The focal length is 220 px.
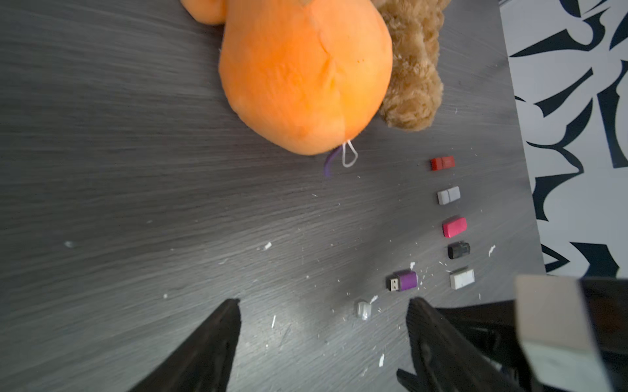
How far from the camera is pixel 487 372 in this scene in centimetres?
5.8

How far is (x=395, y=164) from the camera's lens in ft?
0.92

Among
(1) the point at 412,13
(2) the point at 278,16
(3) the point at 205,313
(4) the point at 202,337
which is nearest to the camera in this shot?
(4) the point at 202,337

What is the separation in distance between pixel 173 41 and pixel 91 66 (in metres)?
0.05

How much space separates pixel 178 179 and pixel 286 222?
0.284 feet

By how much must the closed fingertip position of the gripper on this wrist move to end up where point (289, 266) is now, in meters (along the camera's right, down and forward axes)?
(-0.026, 0.012, 0.093)

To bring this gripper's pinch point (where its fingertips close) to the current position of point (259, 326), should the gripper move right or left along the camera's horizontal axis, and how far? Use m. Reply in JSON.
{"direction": "left", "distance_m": 0.047}

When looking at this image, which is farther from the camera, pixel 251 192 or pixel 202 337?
pixel 251 192

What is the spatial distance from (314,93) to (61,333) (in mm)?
181

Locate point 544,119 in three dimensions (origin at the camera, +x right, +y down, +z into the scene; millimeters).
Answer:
(601, -174, 586)

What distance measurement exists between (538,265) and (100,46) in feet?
2.67

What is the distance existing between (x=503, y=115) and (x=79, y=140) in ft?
2.32

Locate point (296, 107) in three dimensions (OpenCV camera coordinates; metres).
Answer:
(-0.014, -0.045, 0.129)

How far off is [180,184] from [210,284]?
69 millimetres

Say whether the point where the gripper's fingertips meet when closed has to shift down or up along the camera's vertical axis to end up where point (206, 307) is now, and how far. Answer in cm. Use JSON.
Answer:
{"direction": "down", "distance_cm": 2.7}

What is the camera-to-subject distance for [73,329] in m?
0.12

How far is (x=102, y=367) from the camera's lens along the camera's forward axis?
0.12 meters

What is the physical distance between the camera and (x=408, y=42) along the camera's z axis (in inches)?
8.23

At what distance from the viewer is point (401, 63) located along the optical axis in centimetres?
20.6

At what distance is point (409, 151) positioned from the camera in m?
0.30

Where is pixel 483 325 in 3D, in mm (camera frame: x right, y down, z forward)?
(113, 88, 151)

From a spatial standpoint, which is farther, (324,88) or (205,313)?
(205,313)

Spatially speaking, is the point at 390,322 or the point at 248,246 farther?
the point at 390,322

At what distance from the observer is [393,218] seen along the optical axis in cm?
26.8

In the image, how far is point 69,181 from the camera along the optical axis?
123 mm

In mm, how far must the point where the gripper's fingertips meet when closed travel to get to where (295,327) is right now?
109

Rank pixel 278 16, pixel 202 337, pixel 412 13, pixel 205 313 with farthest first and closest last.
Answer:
pixel 412 13, pixel 205 313, pixel 278 16, pixel 202 337
